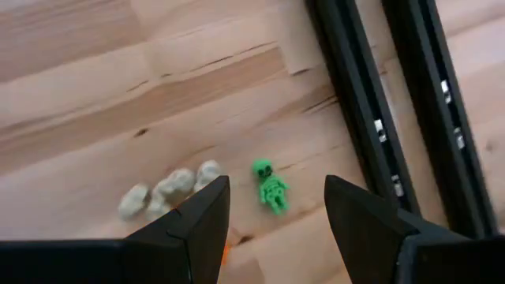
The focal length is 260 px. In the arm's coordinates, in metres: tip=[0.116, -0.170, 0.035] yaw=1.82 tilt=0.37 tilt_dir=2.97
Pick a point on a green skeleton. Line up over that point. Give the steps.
Green skeleton: at (271, 187)
Spot straight below the gripper: (263, 170)
Offset right in the picture: about 0.004 m
Offset up in the picture: about -0.009 m
Picture right, in the arm's axes = (cos(yaw), sin(yaw)) = (cos(1.82), sin(1.82)) = (-0.247, 0.969)
Picture up, in the arm's axes = (-sin(yaw), cos(yaw)) = (-0.969, -0.247)
Move = offset right * picture right + offset up * picture up = 0.004 * (-0.247, 0.969) + (-0.009) * (-0.969, -0.247) = (0.008, 0.006) m
Target = tip + move = (0.116, -0.170) + (0.008, 0.006) = (0.124, -0.164) m
Distance to move = sqrt(0.008^2 + 0.006^2) = 0.010 m
Already lined up (within 0.02 m)? 0.010 < 0.02, so yes
